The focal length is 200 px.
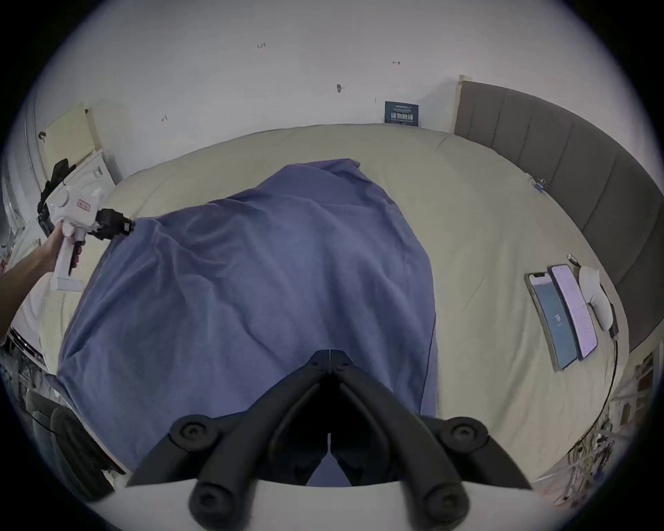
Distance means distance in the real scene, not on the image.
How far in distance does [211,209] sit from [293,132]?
583 millimetres

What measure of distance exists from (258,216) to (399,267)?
0.583 feet

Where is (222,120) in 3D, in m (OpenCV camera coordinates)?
(-0.556, -0.737, 0.712)

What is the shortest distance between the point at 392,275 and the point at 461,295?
3.18 inches

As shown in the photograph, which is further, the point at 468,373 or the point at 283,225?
the point at 283,225

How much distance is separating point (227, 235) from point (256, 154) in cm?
39.2

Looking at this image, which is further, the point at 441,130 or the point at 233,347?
the point at 441,130

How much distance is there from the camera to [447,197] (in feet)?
0.947

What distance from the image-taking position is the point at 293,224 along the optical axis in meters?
0.219

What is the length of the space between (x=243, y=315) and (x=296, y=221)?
118mm

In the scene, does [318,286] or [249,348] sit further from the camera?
[318,286]

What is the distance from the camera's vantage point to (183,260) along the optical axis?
0.668 ft

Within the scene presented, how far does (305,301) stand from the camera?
17.5cm

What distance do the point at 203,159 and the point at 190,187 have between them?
0.278m

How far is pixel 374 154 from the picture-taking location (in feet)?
1.371

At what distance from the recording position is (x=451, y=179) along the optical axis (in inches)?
12.98

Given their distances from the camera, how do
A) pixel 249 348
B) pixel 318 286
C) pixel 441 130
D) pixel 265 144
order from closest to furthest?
1. pixel 249 348
2. pixel 318 286
3. pixel 265 144
4. pixel 441 130

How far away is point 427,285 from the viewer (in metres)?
0.184

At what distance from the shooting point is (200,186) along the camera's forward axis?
37.3 cm

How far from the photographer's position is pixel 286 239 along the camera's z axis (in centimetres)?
21.0

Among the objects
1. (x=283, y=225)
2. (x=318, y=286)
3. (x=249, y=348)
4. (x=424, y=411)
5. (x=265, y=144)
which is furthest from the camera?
(x=265, y=144)

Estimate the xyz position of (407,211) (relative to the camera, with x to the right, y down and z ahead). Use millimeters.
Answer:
(109, -78, 263)

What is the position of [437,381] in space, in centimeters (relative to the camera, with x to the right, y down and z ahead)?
(8.7, 9.6, 12.9)
